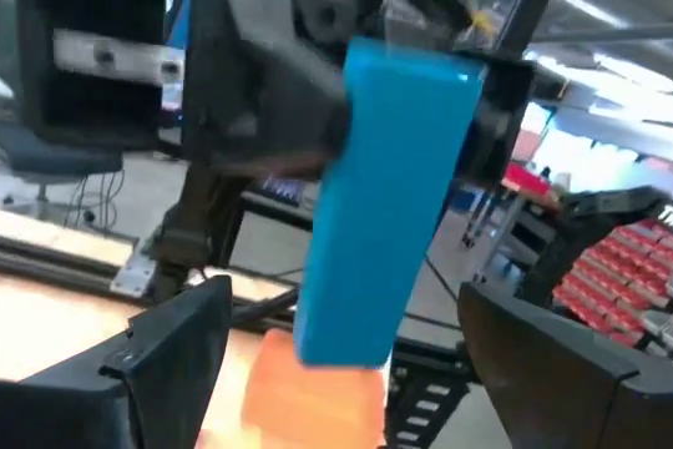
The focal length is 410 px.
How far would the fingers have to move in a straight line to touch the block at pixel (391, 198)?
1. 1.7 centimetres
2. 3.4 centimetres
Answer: 2
